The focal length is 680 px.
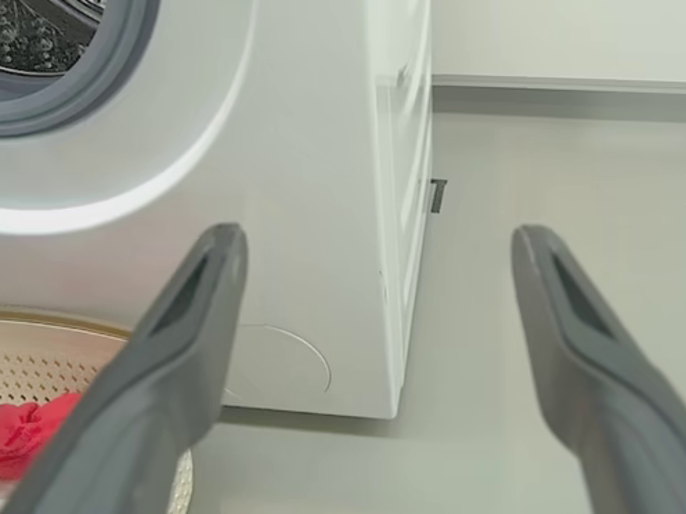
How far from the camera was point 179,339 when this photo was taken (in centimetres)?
8.8

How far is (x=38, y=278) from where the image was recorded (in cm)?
56.0

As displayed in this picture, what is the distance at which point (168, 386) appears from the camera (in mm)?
84

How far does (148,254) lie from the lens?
20.69 inches

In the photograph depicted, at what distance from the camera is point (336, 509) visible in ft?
1.889

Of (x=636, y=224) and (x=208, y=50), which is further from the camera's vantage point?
(x=636, y=224)

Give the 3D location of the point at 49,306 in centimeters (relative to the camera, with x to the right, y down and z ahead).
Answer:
(-25.1, 4.2, 57.9)

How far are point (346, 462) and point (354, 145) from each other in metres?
0.310

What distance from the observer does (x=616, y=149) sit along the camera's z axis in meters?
1.001

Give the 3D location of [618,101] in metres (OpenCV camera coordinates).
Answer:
(0.465, -0.263, 1.121)

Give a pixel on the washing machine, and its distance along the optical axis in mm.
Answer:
(298, 100), 423 mm

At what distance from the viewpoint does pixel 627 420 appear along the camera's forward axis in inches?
2.96

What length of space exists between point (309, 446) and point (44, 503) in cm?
58.3

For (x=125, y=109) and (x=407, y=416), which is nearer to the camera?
(x=125, y=109)

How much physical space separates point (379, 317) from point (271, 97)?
0.648 ft

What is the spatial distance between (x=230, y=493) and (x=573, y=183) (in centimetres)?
63.1

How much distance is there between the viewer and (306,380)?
59.4 cm
